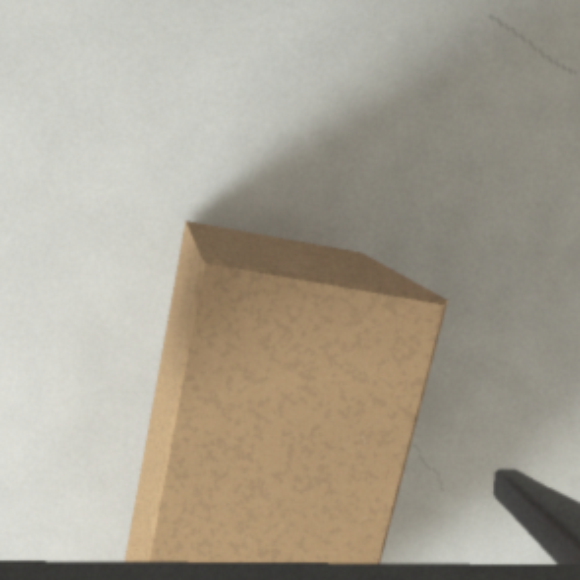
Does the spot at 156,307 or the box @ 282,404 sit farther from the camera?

The spot at 156,307

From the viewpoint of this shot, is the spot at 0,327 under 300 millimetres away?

Yep

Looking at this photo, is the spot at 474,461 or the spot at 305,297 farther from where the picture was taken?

The spot at 474,461

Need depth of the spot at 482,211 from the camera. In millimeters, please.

About 207 millimetres

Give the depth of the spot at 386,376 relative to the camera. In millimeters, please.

About 145 millimetres

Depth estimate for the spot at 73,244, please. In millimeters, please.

About 193 millimetres

